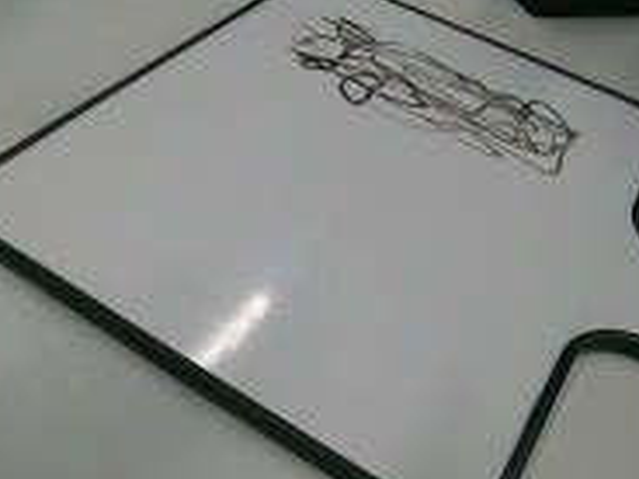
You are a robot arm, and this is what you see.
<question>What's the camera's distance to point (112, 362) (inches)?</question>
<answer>Maybe 6.8 inches.</answer>
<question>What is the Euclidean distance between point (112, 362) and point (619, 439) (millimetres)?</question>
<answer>Straight line: 123 millimetres.</answer>
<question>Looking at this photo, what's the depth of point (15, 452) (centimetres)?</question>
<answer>Looks like 15.3 centimetres.</answer>
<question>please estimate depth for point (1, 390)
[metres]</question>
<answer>Depth: 0.163 metres.</answer>
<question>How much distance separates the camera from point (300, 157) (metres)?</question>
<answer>Approximately 0.238 metres.</answer>
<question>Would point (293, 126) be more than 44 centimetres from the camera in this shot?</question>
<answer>no</answer>
